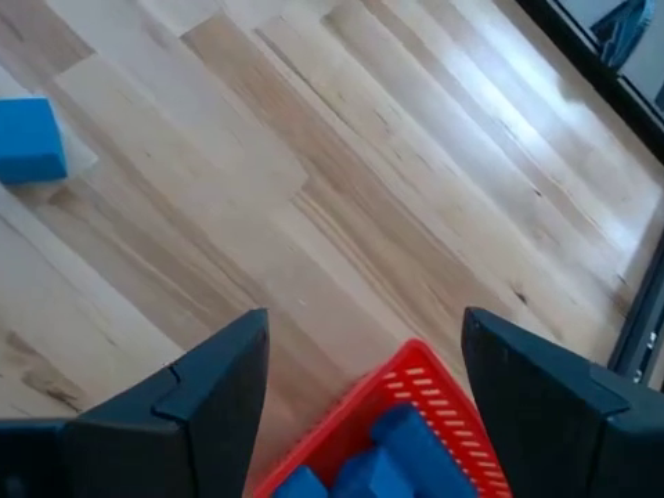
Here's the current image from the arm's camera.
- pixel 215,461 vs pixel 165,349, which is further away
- pixel 165,349
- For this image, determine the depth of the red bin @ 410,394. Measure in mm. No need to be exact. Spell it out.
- two hundred fifty millimetres
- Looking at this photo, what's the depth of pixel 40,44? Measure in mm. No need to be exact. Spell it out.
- two hundred forty-four millimetres
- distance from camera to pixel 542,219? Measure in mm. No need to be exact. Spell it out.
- three hundred fifty-five millimetres
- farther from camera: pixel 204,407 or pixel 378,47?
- pixel 378,47
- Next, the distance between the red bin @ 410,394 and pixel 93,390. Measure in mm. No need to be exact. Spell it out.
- one hundred sixty-three millimetres
